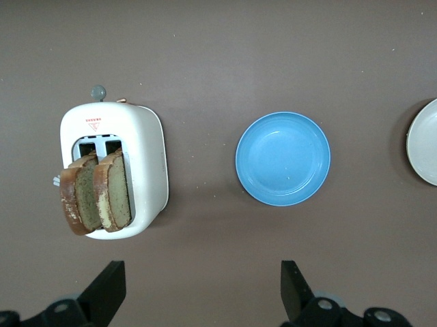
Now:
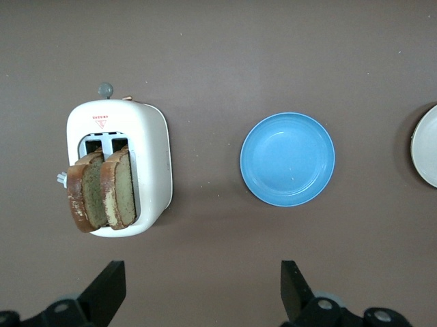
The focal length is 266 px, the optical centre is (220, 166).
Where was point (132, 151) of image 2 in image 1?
[125, 153]
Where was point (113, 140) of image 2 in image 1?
[107, 143]
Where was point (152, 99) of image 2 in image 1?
[147, 101]
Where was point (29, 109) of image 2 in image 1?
[24, 113]
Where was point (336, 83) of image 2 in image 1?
[331, 81]
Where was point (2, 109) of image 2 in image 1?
out of view
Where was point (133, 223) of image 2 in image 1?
[128, 225]
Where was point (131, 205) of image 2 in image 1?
[126, 207]
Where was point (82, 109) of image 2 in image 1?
[75, 112]
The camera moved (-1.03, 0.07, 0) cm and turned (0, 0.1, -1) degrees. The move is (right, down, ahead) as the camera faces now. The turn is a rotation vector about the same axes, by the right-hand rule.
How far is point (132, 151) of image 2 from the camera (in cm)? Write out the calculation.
Same point in image 1: (125, 153)
Lens distortion: small
Without the rotation = (125, 153) rotated by (0, -0.1, 1) degrees = (125, 151)
Parallax in x = 125 - 132 = -7 px, too small to triangulate
Estimated depth: about 40.9 cm
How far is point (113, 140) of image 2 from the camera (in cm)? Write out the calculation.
Same point in image 1: (107, 143)
Lens distortion: small
Without the rotation = (107, 143) rotated by (0, -0.1, 1) degrees = (107, 141)
Parallax in x = 107 - 113 = -6 px, too small to triangulate
Estimated depth: about 41.5 cm
